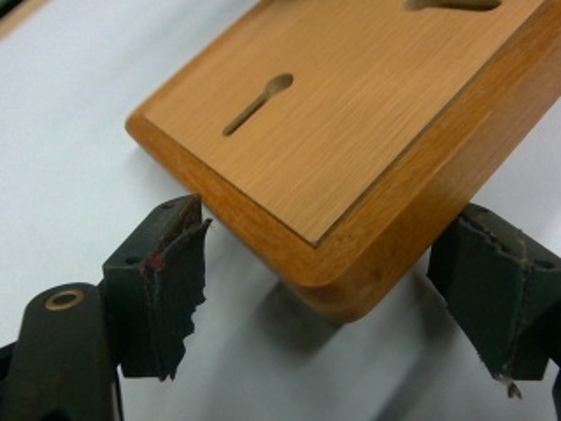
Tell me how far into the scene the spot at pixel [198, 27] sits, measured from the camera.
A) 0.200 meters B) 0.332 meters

A

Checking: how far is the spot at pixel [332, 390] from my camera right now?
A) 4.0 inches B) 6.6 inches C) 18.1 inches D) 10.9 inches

A

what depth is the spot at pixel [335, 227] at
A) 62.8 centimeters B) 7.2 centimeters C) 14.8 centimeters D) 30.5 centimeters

B

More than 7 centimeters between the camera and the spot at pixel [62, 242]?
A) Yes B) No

A

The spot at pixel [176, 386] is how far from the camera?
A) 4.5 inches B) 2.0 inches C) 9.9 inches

A

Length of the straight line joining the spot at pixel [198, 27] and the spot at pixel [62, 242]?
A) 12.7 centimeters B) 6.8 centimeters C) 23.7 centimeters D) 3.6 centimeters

A

